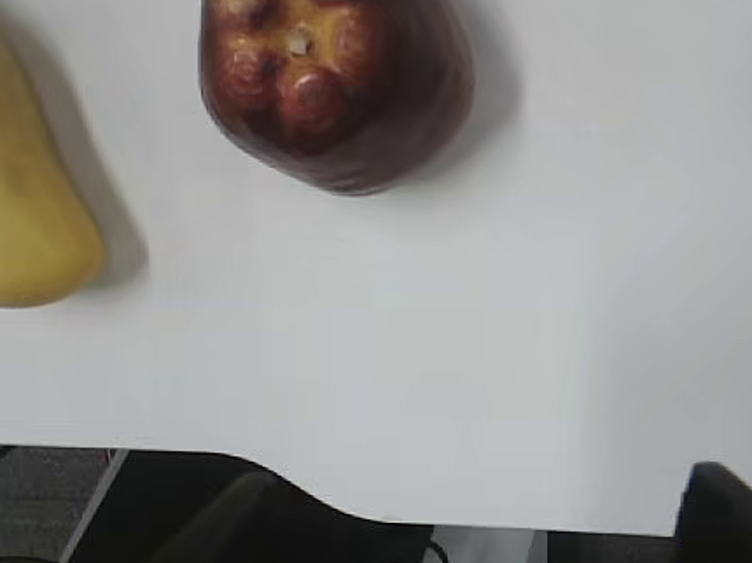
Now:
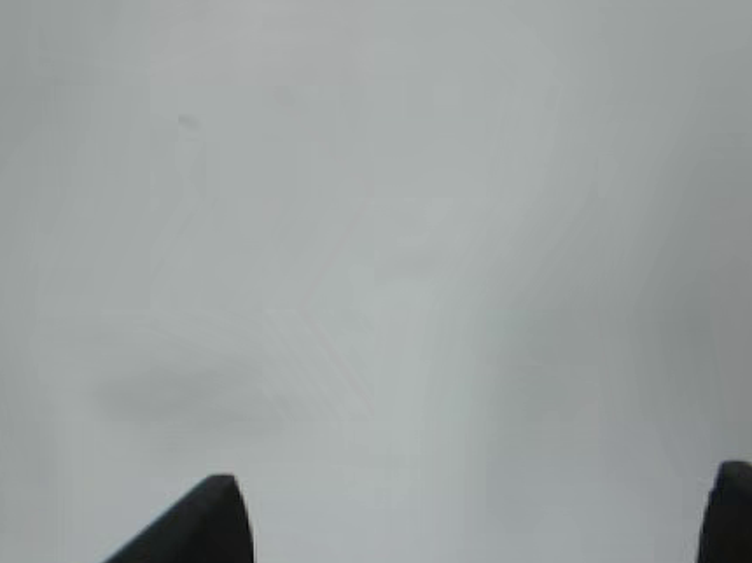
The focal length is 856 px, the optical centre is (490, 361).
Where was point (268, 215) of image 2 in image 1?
out of view
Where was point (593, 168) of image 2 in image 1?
out of view
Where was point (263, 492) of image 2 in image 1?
[455, 260]
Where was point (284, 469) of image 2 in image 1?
[475, 232]
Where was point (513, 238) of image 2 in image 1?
out of view
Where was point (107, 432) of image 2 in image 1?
[302, 202]
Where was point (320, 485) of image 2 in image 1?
[513, 248]
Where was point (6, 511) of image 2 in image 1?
[211, 293]
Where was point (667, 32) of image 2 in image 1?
out of view
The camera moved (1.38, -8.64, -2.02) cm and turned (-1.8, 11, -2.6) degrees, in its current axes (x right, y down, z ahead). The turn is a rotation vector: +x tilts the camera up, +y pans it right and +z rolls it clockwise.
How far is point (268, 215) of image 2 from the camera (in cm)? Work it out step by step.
In image 1: out of view, so can't triangulate
Estimated depth ≈ 26.0 cm
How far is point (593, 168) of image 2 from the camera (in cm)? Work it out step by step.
In image 1: out of view, so can't triangulate
Estimated depth ≈ 26.0 cm
